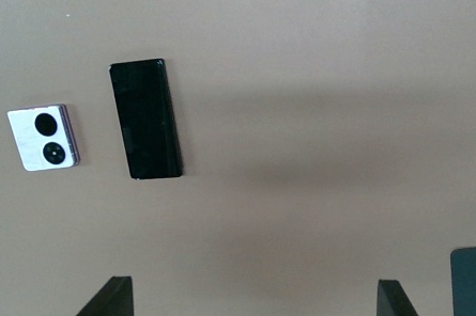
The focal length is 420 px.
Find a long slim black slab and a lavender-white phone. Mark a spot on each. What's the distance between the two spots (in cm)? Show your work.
Long slim black slab: at (146, 120), depth ≈ 53.7 cm
Lavender-white phone: at (44, 138), depth ≈ 55.1 cm
Gap in the image plane ≈ 14.4 cm
Depth gap = 55.1 − 53.7 = 1.4 cm
Distance = √(gap in the image plane² + depth gap²) = √(14.4² + 1.4²) = 14.5 cm
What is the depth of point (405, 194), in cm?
54.3
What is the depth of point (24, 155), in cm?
56.0
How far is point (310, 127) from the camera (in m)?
0.530
